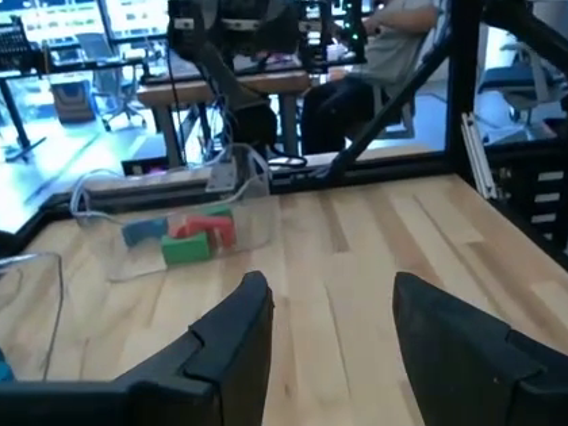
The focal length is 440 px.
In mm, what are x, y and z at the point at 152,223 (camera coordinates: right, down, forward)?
(-195, 16, 652)

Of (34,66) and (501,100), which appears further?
(34,66)

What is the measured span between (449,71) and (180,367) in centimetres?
74.6

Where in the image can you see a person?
[386, 34]

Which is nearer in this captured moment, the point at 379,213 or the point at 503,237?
the point at 503,237

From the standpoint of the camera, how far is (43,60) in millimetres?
3952

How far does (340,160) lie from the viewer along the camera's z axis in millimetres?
756

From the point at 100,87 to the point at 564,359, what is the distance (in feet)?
16.579

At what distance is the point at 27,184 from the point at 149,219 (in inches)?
137.62

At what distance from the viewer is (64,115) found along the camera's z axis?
466.7 cm

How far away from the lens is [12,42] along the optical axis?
151.71 inches

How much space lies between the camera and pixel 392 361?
39.8 centimetres

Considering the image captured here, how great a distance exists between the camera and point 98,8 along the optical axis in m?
3.854

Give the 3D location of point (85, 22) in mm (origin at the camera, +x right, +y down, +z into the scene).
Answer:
(-1759, -1690, 3920)

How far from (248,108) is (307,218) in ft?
0.626

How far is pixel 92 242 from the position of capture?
2.238 feet

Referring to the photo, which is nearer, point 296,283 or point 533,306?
point 533,306

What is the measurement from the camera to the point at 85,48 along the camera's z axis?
13.027 ft
